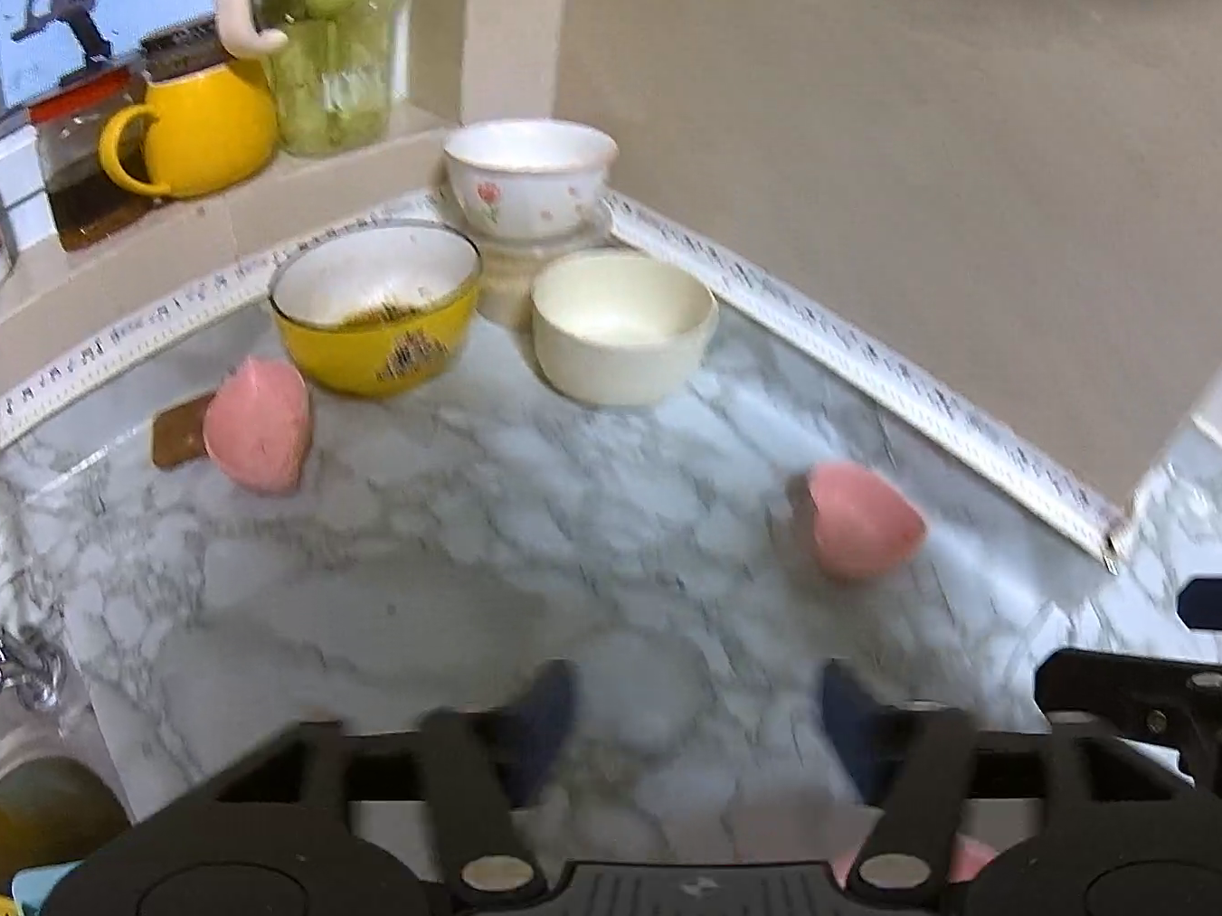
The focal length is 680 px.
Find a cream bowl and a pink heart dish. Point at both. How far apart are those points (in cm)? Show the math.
Cream bowl: pixel (624, 326), depth ≈ 44.9 cm
Pink heart dish: pixel (859, 521), depth ≈ 36.7 cm
Offset across the image ≈ 19.1 cm
Depth offset = 44.9 − 36.7 = 8.2 cm
Distance = √(offset across the image² + depth offset²) = √(19.1² + 8.2²) = 20.8 cm
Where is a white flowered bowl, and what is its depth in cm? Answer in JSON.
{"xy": [529, 177], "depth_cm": 35.0}
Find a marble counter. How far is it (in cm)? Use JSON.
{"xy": [434, 561], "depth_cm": 31.7}
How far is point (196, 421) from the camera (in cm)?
32.9
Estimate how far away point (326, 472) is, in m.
0.34
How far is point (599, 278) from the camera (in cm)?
42.6
